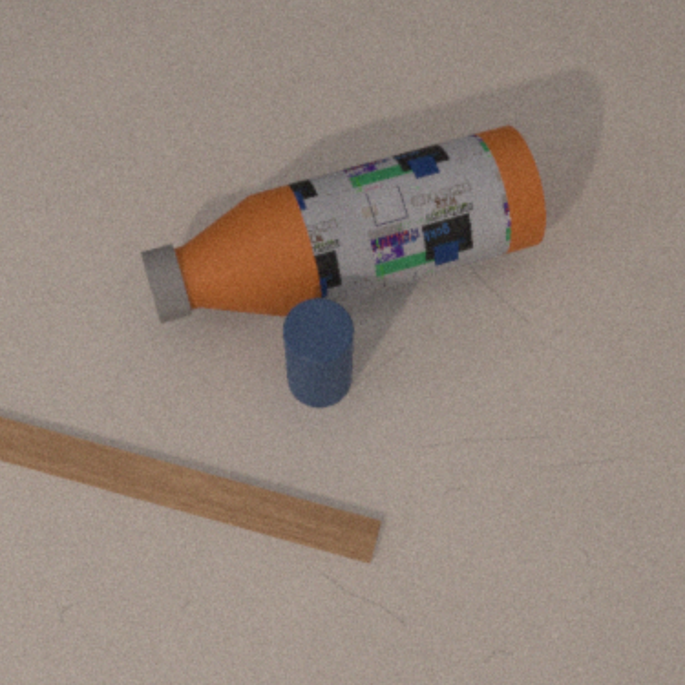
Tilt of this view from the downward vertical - 24 degrees
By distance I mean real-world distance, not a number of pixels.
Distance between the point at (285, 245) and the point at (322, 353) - 48 millimetres
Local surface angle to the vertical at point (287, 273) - 42 degrees
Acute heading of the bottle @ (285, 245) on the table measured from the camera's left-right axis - 18 degrees
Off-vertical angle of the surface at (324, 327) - 90 degrees
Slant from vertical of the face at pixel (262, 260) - 53 degrees
